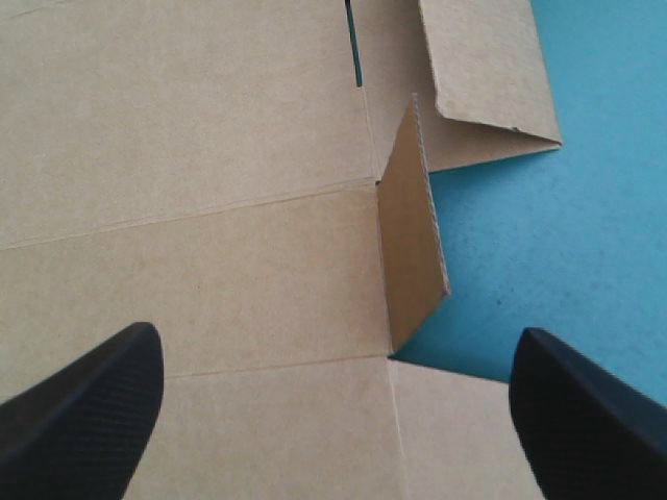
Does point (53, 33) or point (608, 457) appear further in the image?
point (53, 33)

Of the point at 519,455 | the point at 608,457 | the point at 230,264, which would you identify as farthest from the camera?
the point at 230,264

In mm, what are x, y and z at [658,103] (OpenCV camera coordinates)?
(173, -65, 276)

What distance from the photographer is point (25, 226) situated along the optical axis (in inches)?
13.80

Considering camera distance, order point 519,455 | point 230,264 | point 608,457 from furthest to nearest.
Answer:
point 230,264
point 519,455
point 608,457

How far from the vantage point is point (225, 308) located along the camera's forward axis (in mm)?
308

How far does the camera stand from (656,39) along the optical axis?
11.12 inches

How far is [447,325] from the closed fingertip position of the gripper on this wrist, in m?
0.17

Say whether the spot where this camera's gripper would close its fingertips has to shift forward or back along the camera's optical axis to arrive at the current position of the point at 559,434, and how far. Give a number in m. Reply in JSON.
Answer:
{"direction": "back", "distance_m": 0.022}

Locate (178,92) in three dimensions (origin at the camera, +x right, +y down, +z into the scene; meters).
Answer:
(-0.102, -0.089, 0.345)

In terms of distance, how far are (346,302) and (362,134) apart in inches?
3.96

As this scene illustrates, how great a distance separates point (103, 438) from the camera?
9.5cm

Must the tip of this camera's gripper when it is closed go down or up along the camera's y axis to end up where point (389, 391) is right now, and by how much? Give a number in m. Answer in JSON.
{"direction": "down", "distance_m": 0.057}

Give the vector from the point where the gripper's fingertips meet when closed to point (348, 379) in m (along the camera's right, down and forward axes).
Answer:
(0.008, 0.053, 0.162)

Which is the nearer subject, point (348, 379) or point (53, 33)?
point (348, 379)

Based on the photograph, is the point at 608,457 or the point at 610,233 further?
the point at 610,233

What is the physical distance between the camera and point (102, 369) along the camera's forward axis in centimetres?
9.5

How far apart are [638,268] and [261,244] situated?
0.20 meters

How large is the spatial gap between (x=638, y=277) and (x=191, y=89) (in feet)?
0.94

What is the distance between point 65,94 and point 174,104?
0.285 ft

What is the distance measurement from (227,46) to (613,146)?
0.792 feet

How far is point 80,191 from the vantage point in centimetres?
34.7

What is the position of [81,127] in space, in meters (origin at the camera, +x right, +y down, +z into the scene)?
(-0.172, -0.067, 0.357)

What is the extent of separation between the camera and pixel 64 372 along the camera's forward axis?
0.09 meters

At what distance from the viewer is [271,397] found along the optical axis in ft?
0.96

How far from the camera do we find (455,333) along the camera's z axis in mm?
277

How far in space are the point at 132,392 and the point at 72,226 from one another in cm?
27.3
